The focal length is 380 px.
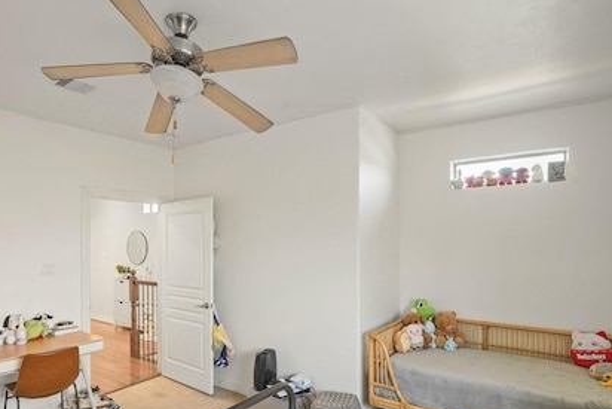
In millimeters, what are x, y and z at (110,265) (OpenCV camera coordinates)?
(-3650, 1138, 6471)

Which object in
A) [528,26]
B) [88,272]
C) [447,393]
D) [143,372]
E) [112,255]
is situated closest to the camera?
[528,26]

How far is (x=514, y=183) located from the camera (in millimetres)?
3626

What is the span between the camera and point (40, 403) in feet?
9.42

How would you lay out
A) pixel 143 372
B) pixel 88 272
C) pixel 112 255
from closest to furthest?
pixel 88 272 → pixel 143 372 → pixel 112 255

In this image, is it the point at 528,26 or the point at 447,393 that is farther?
the point at 447,393

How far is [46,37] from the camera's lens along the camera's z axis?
1.99 m

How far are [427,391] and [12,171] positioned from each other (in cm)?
377

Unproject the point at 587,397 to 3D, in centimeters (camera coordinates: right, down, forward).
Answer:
(169, 120, 243)

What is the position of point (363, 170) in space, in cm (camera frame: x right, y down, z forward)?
(44, -26, 327)

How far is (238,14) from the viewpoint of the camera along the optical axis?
191 centimetres

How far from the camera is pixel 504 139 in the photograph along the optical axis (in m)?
3.67

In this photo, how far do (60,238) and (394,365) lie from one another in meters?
3.14

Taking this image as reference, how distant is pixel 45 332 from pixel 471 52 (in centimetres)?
378

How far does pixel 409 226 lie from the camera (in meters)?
4.01

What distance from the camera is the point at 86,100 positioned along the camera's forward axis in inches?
112

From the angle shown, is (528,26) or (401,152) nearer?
(528,26)

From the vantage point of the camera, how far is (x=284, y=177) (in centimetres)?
356

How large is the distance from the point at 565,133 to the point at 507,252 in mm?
1054

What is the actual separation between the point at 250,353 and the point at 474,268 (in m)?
2.28

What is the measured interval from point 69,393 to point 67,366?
918 mm

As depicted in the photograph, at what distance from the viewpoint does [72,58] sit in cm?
219
